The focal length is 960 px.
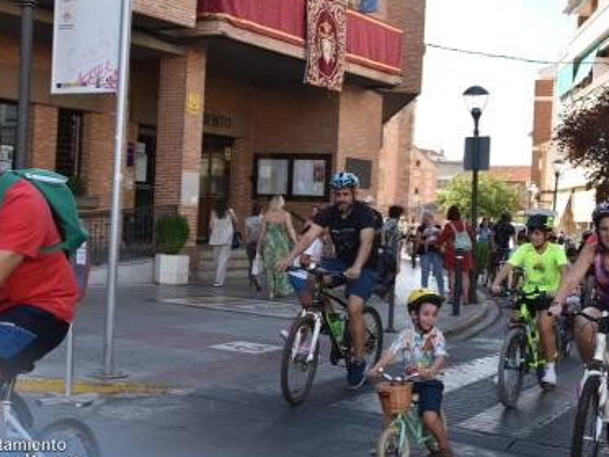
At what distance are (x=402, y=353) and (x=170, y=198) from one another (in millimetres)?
13088

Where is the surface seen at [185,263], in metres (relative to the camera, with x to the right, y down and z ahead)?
(-2.24, 0.66, 18.23)

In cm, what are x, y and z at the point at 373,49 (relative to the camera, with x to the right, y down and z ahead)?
(163, -425, 2258)

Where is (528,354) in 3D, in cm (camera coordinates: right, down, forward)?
(204, 116, 866)

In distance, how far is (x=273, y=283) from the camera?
16399 mm

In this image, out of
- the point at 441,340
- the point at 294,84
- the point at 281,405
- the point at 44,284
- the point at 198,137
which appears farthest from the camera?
the point at 294,84

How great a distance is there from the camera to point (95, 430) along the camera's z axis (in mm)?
6833

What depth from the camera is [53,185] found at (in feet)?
13.0

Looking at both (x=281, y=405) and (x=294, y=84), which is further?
(x=294, y=84)

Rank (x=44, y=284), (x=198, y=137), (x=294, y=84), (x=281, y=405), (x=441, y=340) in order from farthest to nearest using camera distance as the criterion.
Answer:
(x=294, y=84), (x=198, y=137), (x=281, y=405), (x=441, y=340), (x=44, y=284)

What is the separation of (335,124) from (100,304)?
10.5 metres

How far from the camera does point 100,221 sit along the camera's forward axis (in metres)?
18.3

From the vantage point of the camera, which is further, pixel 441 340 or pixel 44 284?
pixel 441 340

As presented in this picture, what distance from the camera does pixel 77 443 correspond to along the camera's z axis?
4.17 meters

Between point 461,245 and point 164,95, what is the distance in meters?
6.78

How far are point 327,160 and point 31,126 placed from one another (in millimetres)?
7312

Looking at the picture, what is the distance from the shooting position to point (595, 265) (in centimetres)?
653

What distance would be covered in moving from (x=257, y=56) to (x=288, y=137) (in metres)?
3.91

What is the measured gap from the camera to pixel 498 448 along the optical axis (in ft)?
22.2

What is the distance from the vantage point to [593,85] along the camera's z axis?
47.0m

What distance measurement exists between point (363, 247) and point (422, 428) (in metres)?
2.25

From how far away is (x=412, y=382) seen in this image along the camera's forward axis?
237 inches

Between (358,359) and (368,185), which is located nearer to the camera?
(358,359)
